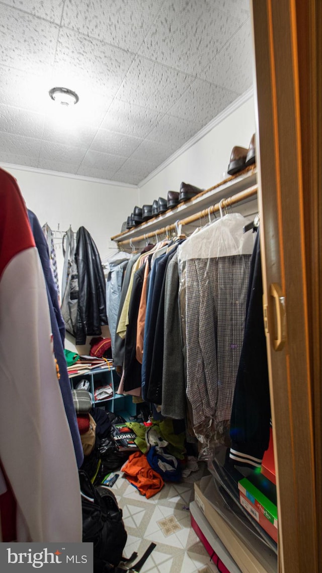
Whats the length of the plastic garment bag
I make the plastic garment bag about 94 centimetres.

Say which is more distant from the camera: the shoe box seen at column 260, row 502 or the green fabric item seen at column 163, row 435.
The green fabric item is farther.

